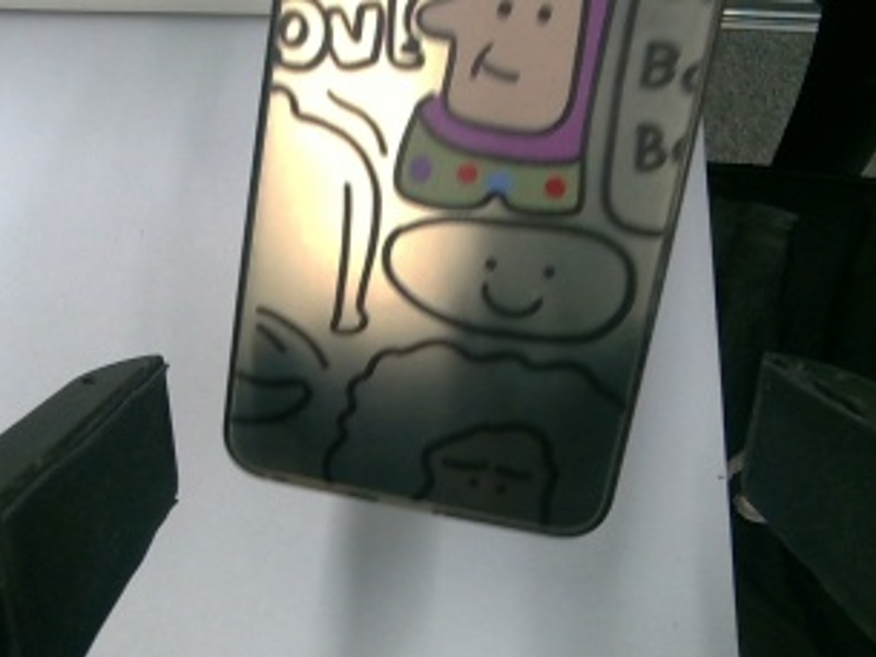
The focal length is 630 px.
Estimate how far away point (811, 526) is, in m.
0.069
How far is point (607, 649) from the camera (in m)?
0.162
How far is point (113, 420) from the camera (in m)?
0.073
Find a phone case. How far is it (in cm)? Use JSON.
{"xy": [475, 127], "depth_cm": 11.4}
